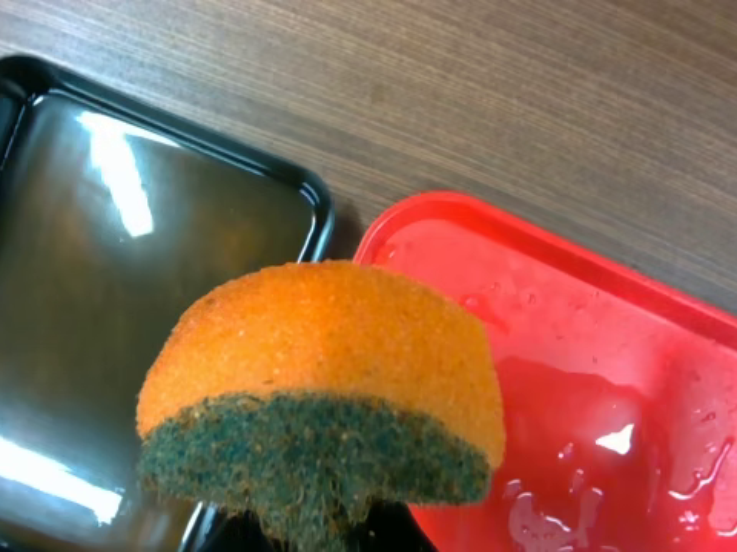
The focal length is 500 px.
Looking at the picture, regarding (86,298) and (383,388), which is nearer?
(383,388)

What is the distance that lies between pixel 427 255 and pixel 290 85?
12.4 centimetres

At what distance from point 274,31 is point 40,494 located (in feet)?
0.978

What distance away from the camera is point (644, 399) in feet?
1.025

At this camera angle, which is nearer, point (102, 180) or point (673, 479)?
point (102, 180)

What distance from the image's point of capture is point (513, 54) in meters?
0.293

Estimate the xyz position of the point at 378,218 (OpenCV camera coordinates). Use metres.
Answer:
(0.005, -0.031, 0.272)

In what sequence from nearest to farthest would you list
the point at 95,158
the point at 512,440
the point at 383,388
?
the point at 383,388, the point at 95,158, the point at 512,440

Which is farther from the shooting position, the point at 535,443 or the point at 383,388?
the point at 535,443

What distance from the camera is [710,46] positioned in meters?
0.307

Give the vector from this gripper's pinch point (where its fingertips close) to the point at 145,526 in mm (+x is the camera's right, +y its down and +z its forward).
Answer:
(-121, 113, 184)

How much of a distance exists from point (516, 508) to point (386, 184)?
20.9cm

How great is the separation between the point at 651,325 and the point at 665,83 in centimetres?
14.2

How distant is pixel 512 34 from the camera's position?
0.293 metres

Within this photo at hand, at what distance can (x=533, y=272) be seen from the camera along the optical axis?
299mm

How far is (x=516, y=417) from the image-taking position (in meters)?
0.304

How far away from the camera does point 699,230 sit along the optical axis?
1.027 feet

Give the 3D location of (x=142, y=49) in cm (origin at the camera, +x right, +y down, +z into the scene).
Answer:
(-12.7, -12.7, 26.8)

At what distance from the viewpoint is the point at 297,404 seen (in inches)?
2.60

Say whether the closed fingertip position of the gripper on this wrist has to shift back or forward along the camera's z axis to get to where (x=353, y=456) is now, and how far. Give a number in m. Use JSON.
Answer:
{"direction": "back", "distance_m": 0.027}

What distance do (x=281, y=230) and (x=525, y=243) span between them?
0.451ft

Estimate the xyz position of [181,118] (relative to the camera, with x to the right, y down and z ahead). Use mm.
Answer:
(-102, -86, 263)

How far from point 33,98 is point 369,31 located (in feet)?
0.618

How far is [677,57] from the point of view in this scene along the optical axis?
0.305 meters

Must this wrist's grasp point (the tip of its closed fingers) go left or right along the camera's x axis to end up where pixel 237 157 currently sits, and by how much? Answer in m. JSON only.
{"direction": "left", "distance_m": 0.063}

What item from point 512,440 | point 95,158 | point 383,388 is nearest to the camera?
point 383,388

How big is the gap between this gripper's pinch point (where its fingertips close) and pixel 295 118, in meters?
0.225
